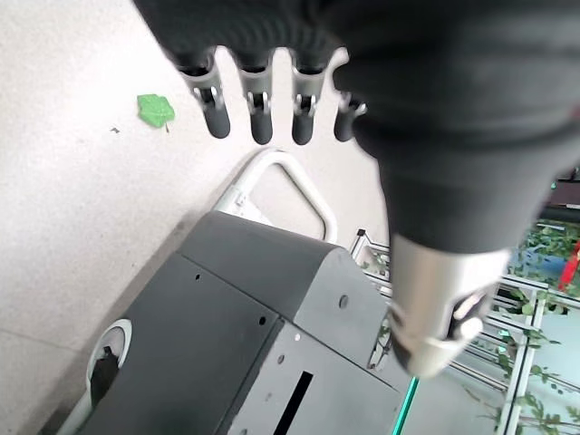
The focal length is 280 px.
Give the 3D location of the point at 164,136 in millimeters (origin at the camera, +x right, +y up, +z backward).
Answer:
(-283, 209, -605)

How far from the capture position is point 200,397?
0.348 meters

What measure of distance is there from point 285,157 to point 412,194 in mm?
779

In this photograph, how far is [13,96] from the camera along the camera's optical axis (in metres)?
0.439

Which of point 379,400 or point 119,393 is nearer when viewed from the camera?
point 119,393

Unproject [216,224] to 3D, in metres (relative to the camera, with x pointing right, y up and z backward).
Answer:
(-0.166, 0.021, -0.579)

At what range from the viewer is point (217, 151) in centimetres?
70.0

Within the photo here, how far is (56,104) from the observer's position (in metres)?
0.478

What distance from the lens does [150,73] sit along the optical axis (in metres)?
0.573

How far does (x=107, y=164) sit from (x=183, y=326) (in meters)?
0.347

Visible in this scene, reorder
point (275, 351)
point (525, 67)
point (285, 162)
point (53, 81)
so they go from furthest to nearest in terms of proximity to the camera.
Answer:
point (285, 162) > point (53, 81) > point (275, 351) > point (525, 67)

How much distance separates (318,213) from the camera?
3.171 ft

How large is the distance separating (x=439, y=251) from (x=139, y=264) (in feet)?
2.124

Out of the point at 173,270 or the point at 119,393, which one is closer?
the point at 119,393

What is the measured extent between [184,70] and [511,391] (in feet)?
3.667

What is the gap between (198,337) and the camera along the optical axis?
41.1 cm

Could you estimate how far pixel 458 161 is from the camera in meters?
0.051

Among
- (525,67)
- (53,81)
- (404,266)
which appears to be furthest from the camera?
(53,81)

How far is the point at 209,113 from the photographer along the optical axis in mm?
145

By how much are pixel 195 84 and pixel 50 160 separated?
52.3 cm

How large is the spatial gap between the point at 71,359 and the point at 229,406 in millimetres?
399

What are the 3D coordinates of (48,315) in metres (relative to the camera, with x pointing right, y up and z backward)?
(-0.436, -0.143, -0.496)

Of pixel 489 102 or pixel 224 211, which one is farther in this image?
pixel 224 211
